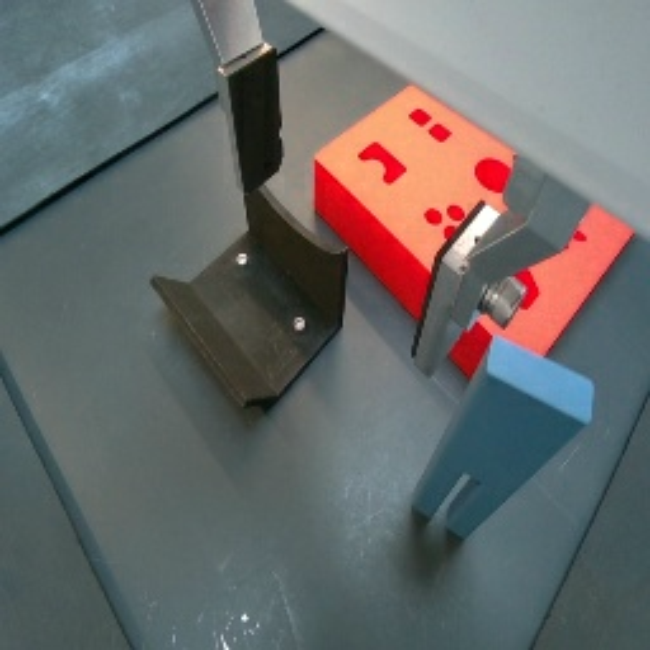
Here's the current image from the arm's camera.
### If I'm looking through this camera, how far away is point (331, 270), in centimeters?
roughly 30.0 centimeters

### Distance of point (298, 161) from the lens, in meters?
roughly 0.437 meters

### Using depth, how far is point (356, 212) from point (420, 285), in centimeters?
roughly 7.6 centimeters

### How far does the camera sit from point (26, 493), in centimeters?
roughly 26.0 centimeters

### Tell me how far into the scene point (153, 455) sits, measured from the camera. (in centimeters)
roughly 29.5 centimeters

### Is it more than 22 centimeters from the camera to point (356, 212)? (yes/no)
yes

